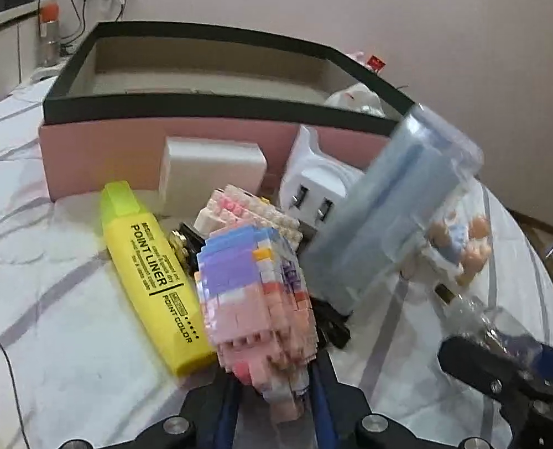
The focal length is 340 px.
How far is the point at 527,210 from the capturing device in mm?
2169

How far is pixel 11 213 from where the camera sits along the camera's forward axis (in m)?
0.138

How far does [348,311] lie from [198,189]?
0.302 ft

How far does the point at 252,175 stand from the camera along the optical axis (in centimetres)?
17.2

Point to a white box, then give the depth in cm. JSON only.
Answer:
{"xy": [213, 168], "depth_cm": 16.2}

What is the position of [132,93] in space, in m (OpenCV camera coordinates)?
(-0.068, -0.065, 0.145)

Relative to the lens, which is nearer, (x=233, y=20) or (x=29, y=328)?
(x=29, y=328)

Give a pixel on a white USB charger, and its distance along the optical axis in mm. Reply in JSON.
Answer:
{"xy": [312, 185], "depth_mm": 152}

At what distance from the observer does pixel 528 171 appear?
1.902 meters

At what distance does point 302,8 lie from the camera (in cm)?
118.8

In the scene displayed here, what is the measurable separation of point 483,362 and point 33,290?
0.190 metres

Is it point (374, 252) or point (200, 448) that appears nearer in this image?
point (200, 448)

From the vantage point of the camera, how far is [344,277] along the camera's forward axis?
0.132m

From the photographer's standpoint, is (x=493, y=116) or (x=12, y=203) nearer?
(x=12, y=203)

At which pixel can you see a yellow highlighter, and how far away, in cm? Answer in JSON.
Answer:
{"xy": [152, 273], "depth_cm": 12.3}

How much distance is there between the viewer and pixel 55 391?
0.285 feet

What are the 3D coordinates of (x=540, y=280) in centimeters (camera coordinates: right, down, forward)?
(23.4, 3.9, 23.2)

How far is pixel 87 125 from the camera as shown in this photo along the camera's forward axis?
143mm

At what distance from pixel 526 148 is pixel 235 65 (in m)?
2.223

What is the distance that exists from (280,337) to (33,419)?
3.46 inches
